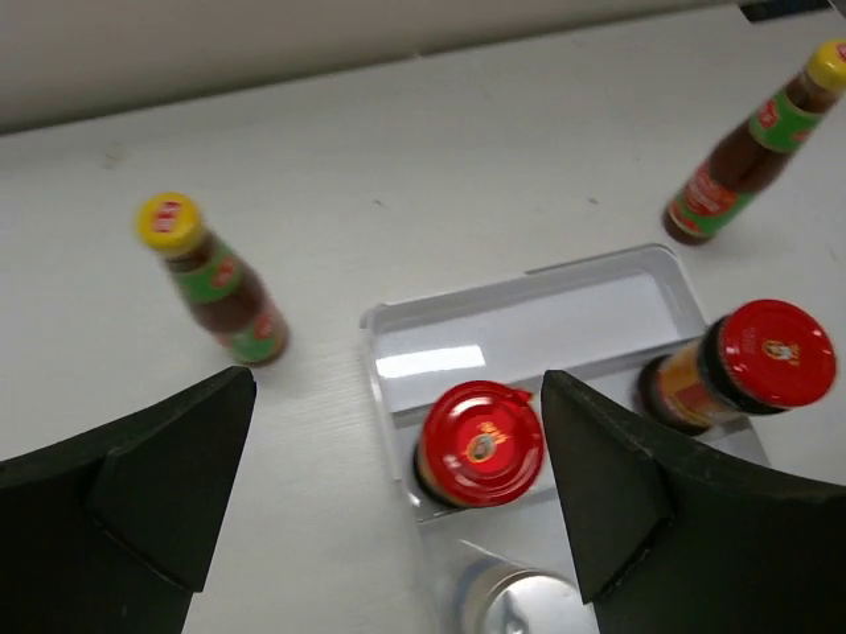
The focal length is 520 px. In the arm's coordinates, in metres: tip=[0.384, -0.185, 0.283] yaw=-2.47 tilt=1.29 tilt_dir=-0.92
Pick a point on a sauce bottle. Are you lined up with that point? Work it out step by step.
Sauce bottle: pixel (759, 148)
Spot straight below the gripper: (387, 482)
Error right in the image: about 0.266 m
Error up in the image: about 0.222 m
Image right, in the arm's axes = (cos(yaw), sin(yaw)) = (cos(-2.47), sin(-2.47)) = (-0.783, -0.622)
Image up, in the arm's axes = (-sin(yaw), cos(yaw)) = (0.622, -0.783)
Move = error right * image right + error up * image up = 0.266 * (-0.783, -0.622) + 0.222 * (0.622, -0.783) = (-0.070, -0.339) m
Goal = tip + move = (0.384, -0.185) + (-0.070, -0.339) = (0.314, -0.524) m
Distance to move = sqrt((-0.070)^2 + (-0.339)^2) = 0.346 m
Lined up (within 0.02 m)? 0.346 >= 0.02, so no
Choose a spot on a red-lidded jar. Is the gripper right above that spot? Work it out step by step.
Red-lidded jar: pixel (480, 448)
Spot straight below the gripper: (387, 482)
Error right in the image: about 0.047 m
Error up in the image: about 0.002 m
Image right, in the arm's axes = (cos(yaw), sin(yaw)) = (cos(-2.47), sin(-2.47)) = (-0.783, -0.622)
Image up, in the arm's axes = (-sin(yaw), cos(yaw)) = (0.622, -0.783)
Move = error right * image right + error up * image up = 0.047 * (-0.783, -0.622) + 0.002 * (0.622, -0.783) = (-0.036, -0.031) m
Goal = tip + move = (0.384, -0.185) + (-0.036, -0.031) = (0.348, -0.216) m
Distance to move = sqrt((-0.036)^2 + (-0.031)^2) = 0.048 m
Lined up (within 0.02 m)? 0.048 >= 0.02, so no
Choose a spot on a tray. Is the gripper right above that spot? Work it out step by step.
Tray: pixel (591, 317)
Spot straight below the gripper: (387, 482)
Error right in the image: about 0.172 m
Error up in the image: about 0.136 m
Image right, in the arm's axes = (cos(yaw), sin(yaw)) = (cos(-2.47), sin(-2.47)) = (-0.783, -0.622)
Image up, in the arm's axes = (-sin(yaw), cos(yaw)) = (0.622, -0.783)
Move = error right * image right + error up * image up = 0.172 * (-0.783, -0.622) + 0.136 * (0.622, -0.783) = (-0.050, -0.213) m
Goal = tip + move = (0.384, -0.185) + (-0.050, -0.213) = (0.334, -0.398) m
Distance to move = sqrt((-0.050)^2 + (-0.213)^2) = 0.219 m
Lined up (within 0.02 m)? 0.219 >= 0.02, so no
